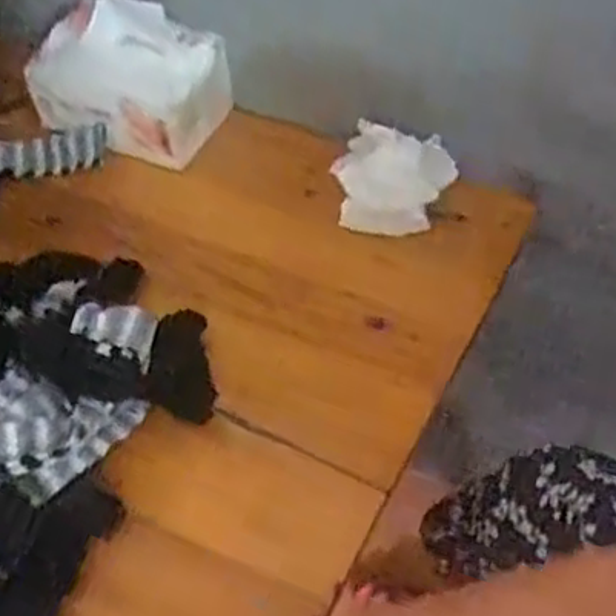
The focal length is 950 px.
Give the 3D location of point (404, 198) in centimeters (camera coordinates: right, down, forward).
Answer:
(6.9, -7.7, 68.0)

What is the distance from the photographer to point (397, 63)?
72.0 cm

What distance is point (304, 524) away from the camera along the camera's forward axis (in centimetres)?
54.9

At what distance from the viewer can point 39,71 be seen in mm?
733

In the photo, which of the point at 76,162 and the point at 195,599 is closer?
the point at 195,599

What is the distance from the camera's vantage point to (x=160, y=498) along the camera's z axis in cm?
56.2

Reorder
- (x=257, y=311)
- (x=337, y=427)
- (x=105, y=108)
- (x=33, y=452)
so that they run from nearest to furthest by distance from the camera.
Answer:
(x=33, y=452) → (x=337, y=427) → (x=257, y=311) → (x=105, y=108)

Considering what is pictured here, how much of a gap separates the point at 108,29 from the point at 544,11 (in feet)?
1.006

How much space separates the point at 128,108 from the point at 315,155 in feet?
0.478

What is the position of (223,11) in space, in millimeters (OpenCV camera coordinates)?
(-65, -228, 750)

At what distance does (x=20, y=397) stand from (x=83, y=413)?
35 mm

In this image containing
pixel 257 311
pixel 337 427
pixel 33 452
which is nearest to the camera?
pixel 33 452

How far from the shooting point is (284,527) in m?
0.549

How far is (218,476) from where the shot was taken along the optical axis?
1.873 ft

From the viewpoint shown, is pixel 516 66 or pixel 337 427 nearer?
pixel 337 427

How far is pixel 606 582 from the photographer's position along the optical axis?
34.4cm

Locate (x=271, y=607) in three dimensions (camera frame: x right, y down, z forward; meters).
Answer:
(-0.020, 0.166, 0.520)

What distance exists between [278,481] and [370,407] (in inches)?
3.08

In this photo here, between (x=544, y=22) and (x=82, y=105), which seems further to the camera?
(x=82, y=105)

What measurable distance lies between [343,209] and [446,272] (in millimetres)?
89

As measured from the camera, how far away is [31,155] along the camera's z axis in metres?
0.741

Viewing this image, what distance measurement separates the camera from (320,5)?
703mm

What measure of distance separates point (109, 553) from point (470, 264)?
304mm
